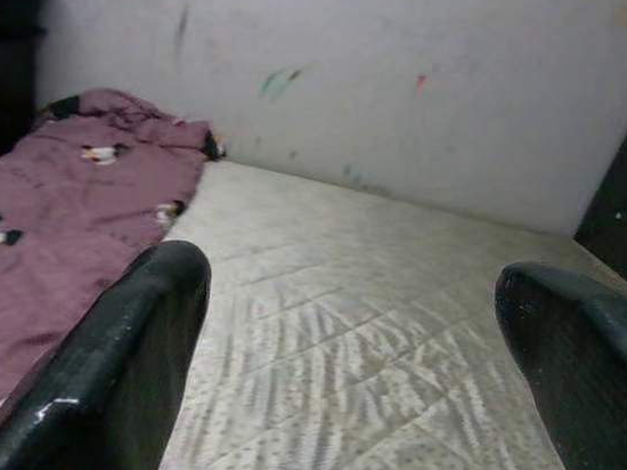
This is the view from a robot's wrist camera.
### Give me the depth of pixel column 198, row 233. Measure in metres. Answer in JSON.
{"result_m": 0.973}

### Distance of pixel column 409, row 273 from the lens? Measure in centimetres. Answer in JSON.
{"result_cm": 104.1}

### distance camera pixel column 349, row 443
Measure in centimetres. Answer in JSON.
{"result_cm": 57.0}

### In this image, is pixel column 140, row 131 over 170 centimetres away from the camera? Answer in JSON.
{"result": false}

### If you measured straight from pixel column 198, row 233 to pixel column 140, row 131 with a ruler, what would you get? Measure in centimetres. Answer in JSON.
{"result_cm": 49.9}

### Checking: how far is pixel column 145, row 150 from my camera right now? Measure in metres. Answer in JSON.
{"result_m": 1.237}

